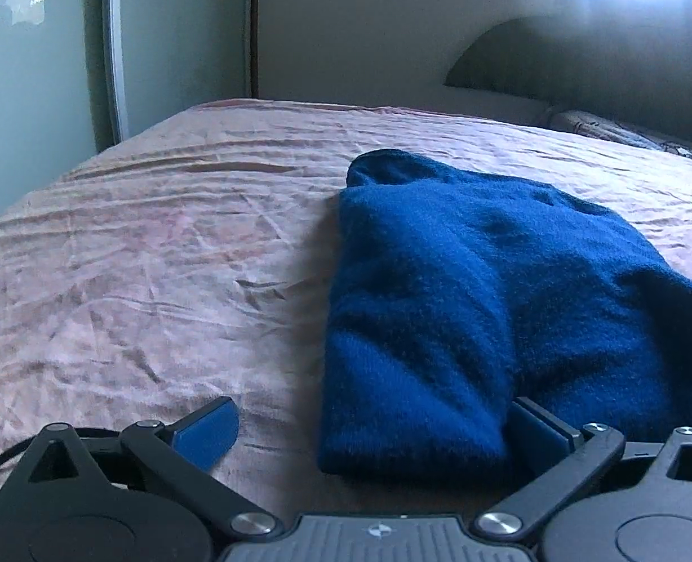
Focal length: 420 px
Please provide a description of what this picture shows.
The picture shows a folded blue fabric item lying on a bed with a pinkish, creased sheet, with the two dark jaws of a gripper in the foreground.
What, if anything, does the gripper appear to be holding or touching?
Folded blue fabric, at one finger
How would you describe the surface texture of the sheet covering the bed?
The sheet is wrinkled, with many creases across its surface.
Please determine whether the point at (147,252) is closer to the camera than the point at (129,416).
no
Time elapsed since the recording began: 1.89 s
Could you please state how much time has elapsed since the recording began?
The elapsed time since the recording began is 1.89 s.
